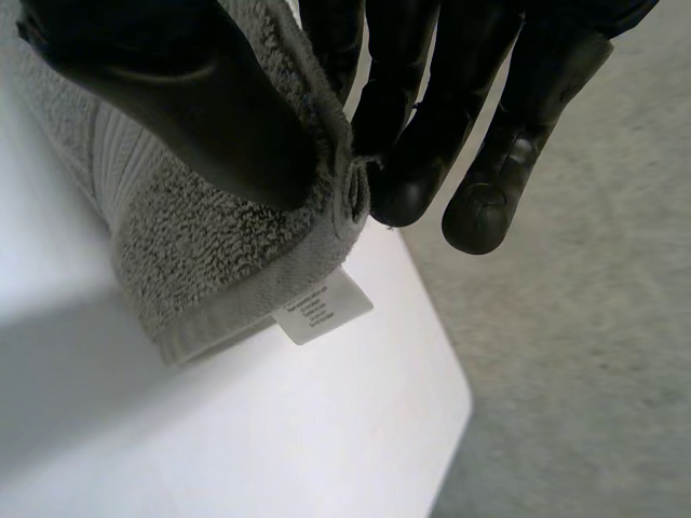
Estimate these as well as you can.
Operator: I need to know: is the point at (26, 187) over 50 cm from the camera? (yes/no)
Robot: no
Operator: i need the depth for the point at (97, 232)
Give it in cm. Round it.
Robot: About 30 cm from the camera.
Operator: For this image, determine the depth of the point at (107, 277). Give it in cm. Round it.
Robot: It's 29 cm away.
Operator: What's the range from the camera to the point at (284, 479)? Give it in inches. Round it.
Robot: Looks like 13 in.
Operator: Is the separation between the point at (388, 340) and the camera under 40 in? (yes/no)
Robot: yes
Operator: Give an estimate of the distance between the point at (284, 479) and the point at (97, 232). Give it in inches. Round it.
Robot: They're about 9 in apart.
